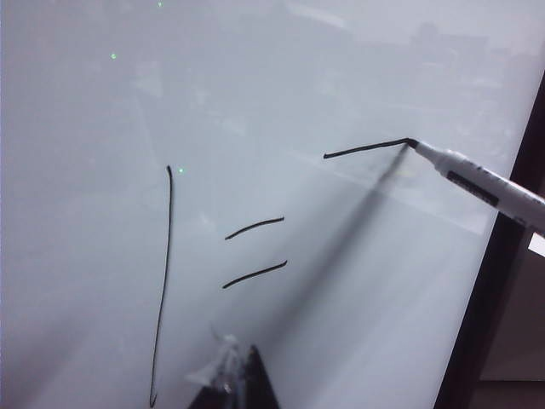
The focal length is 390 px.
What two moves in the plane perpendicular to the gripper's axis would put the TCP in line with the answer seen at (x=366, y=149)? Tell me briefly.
56 mm right and 3 mm up, roughly.
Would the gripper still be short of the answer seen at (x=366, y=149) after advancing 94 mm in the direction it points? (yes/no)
Yes.
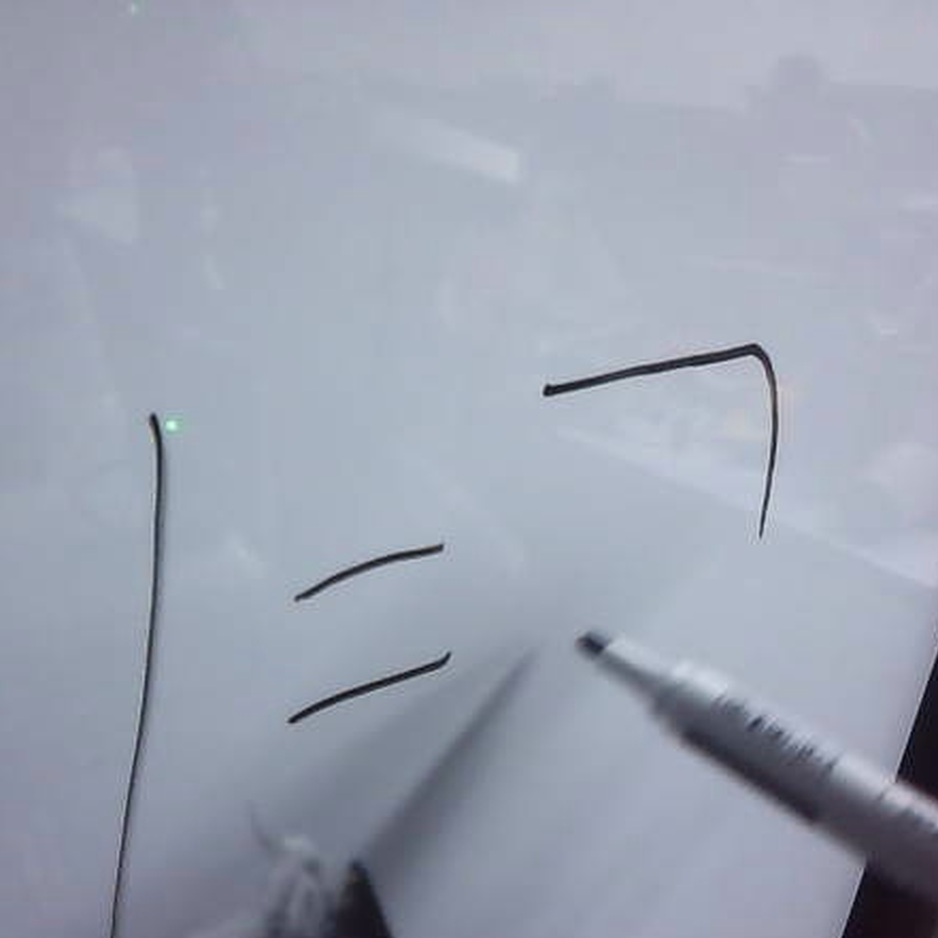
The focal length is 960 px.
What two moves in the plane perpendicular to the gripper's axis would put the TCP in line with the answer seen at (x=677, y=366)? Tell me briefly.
64 mm right and 4 mm up, roughly.
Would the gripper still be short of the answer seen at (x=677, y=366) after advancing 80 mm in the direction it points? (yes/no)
Yes.
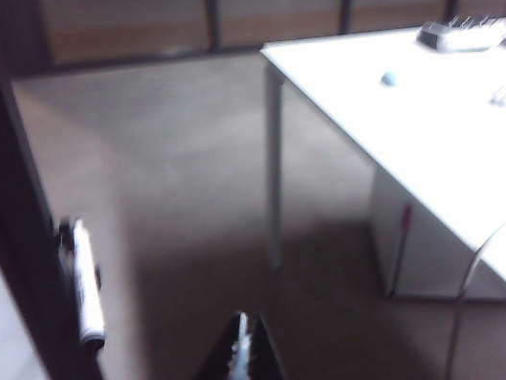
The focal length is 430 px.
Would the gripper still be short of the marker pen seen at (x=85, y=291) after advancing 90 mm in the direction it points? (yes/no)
Yes.
